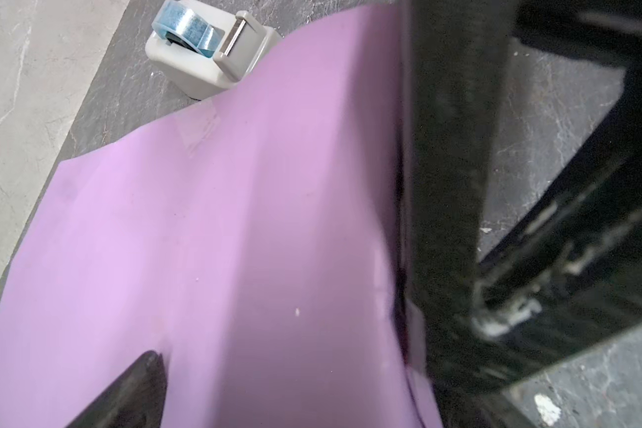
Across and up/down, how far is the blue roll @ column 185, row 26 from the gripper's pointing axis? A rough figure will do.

left 8 cm, up 8 cm

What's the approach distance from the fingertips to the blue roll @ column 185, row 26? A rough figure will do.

roughly 20 cm

